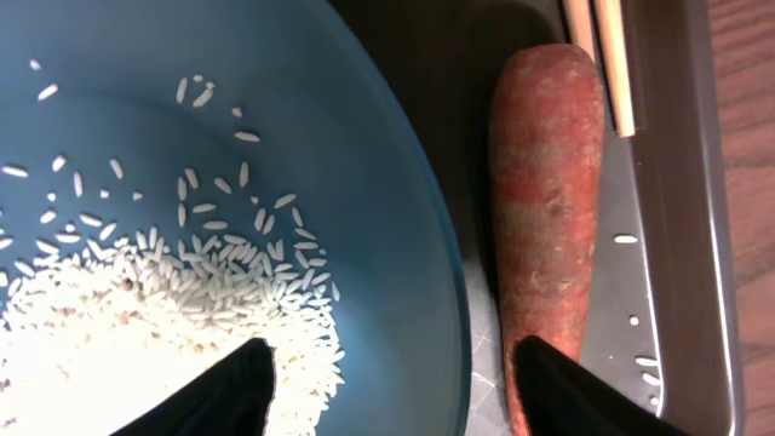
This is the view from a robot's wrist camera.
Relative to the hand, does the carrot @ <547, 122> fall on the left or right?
Right
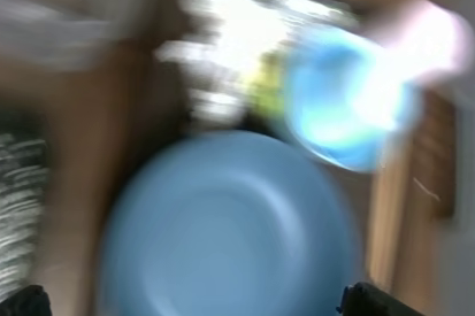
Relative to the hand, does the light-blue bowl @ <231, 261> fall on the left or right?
Right
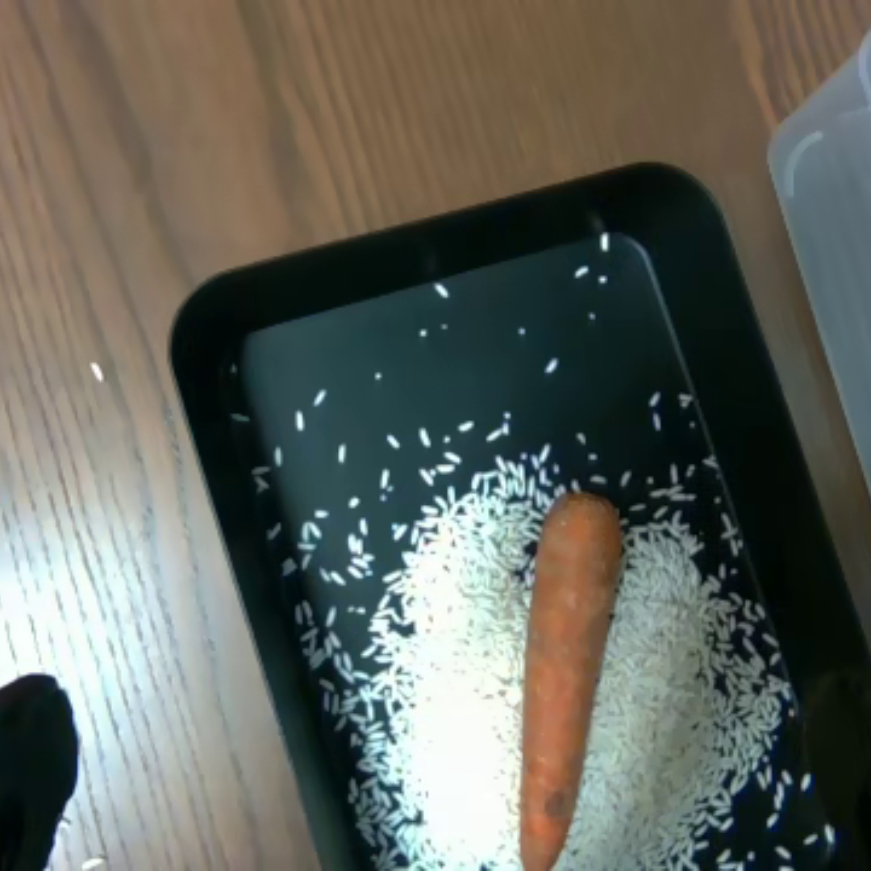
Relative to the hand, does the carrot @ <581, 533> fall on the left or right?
Right
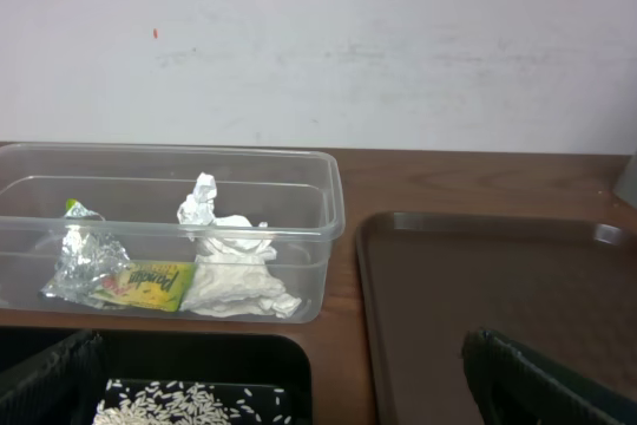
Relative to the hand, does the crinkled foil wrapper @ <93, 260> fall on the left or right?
Left
